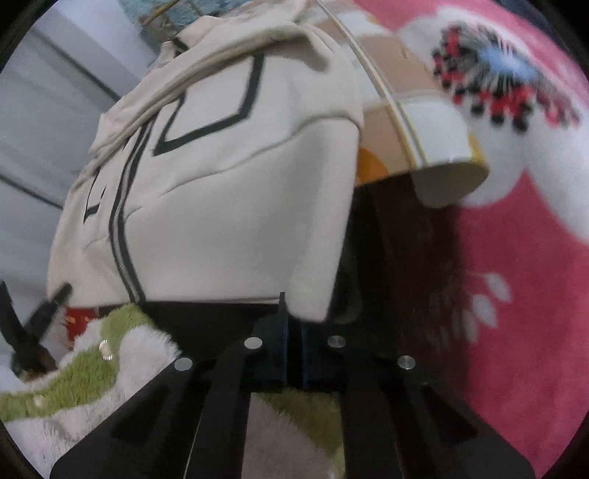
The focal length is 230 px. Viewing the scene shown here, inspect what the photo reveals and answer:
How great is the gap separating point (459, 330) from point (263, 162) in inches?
6.14

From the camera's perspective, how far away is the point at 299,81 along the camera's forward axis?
13.8 cm

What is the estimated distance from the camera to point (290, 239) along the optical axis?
0.113 m

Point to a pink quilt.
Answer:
[515,258]

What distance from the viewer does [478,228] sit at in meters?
0.109

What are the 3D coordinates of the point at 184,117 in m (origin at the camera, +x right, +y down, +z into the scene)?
(-0.114, -0.135, 0.197)

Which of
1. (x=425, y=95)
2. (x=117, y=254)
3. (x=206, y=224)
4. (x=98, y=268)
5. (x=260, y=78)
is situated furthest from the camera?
(x=98, y=268)

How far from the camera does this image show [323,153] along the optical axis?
97 millimetres

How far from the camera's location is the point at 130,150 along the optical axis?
0.235 meters

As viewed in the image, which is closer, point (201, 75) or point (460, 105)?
point (460, 105)

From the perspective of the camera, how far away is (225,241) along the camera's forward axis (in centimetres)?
13.6

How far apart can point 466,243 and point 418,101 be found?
0.090 metres

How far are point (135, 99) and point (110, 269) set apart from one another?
342 millimetres

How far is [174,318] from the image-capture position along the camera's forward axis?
0.473 feet

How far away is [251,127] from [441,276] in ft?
0.542

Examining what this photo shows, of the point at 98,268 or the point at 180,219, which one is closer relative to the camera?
the point at 180,219

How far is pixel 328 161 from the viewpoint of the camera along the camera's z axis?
0.313ft

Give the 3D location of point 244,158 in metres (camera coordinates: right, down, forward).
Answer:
(-0.030, -0.055, 0.140)
